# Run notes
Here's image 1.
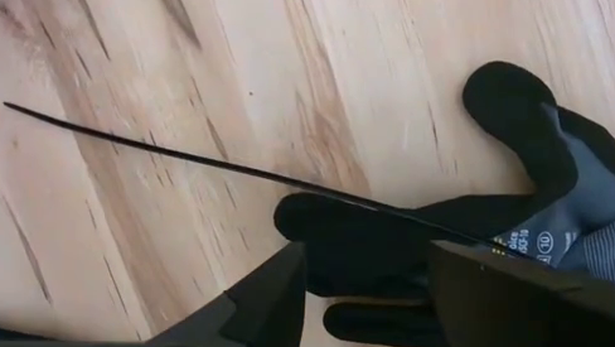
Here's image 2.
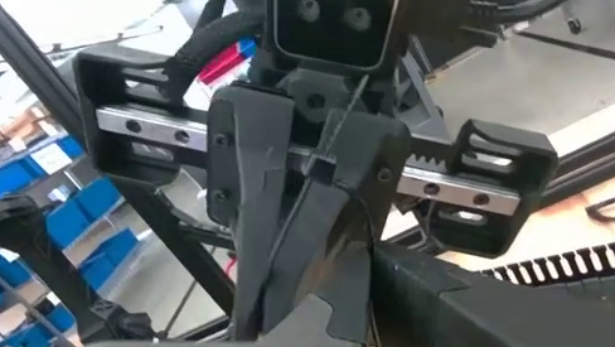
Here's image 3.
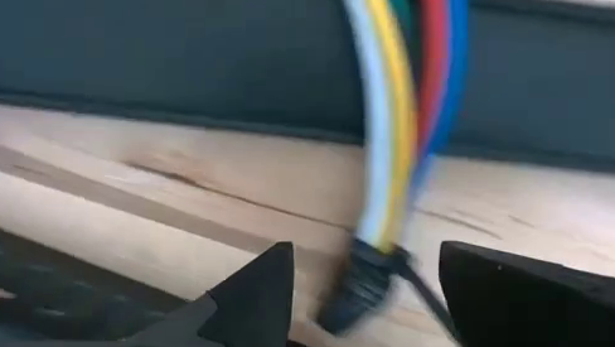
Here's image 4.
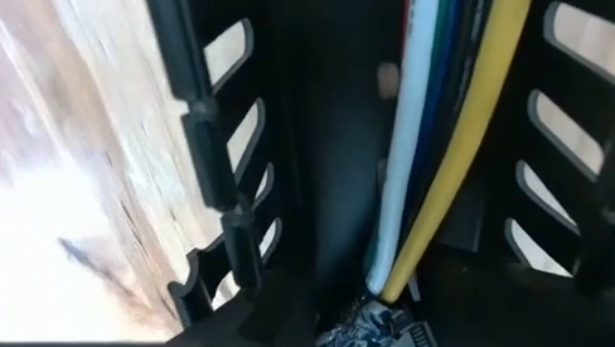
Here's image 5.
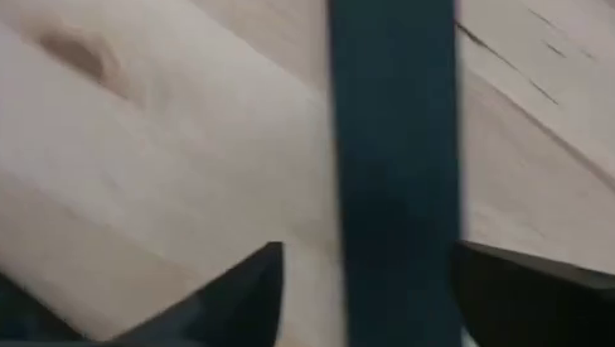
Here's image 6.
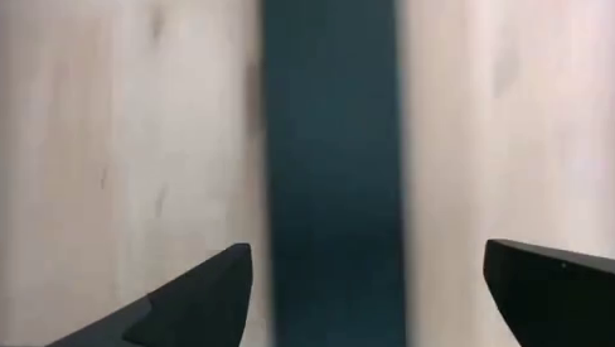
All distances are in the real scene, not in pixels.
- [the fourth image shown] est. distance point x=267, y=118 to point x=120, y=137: 4.3 centimeters
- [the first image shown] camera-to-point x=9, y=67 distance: 21.1 centimeters
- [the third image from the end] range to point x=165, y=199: 11.4 centimeters
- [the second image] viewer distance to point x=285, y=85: 15.7 centimeters
